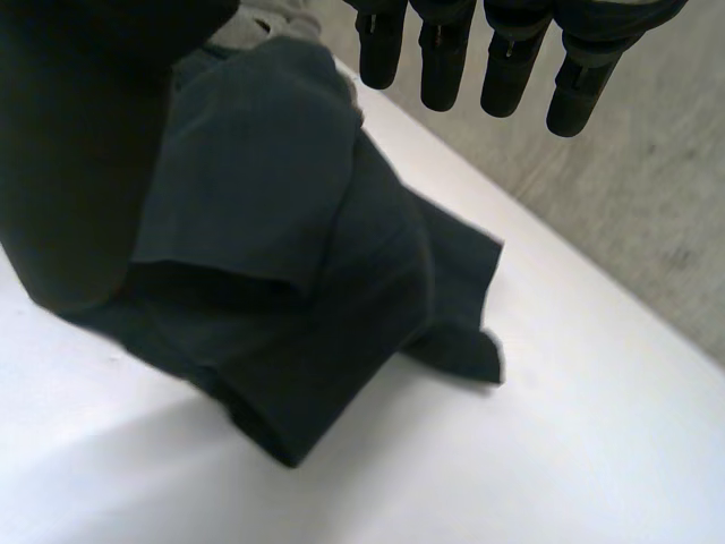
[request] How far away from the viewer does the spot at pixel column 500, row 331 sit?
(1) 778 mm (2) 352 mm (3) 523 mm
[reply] 2
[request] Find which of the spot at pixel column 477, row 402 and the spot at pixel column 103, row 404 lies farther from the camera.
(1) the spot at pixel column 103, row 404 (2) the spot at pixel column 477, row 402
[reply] 2
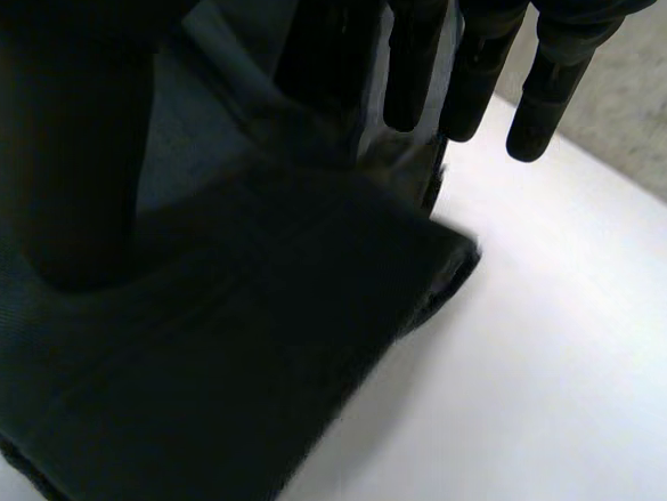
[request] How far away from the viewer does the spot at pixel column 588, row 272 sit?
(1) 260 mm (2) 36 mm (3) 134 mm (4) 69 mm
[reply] 1
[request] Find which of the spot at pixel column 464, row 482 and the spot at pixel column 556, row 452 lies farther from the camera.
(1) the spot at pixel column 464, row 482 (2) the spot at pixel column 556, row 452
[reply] 2
